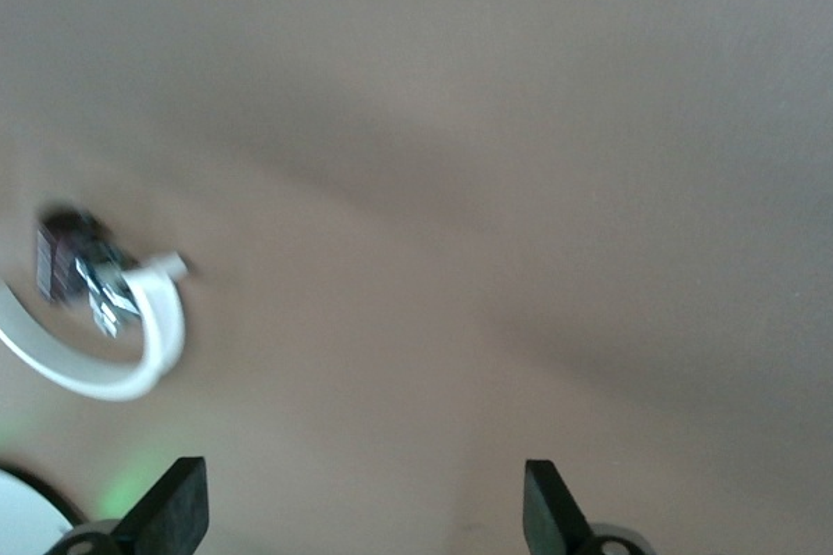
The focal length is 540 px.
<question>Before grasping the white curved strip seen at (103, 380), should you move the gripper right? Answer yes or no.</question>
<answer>No.</answer>
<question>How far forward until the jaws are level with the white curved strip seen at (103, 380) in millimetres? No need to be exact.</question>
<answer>227 millimetres.</answer>
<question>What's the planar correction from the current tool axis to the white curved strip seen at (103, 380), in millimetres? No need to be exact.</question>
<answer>207 millimetres left; 27 millimetres down.</answer>
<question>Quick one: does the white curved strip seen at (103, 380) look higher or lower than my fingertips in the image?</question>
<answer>Higher.</answer>
